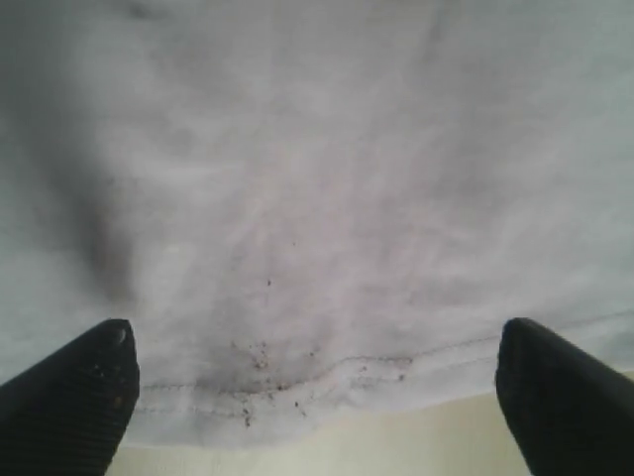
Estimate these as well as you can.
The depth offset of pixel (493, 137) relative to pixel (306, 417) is -0.9 inches.
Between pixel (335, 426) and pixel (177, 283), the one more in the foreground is pixel (177, 283).
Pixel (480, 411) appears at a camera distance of 6.7 inches.
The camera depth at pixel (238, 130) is 4.9 inches.
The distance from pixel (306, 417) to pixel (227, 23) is 4.7 inches.
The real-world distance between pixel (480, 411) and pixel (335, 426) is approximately 2.0 inches.
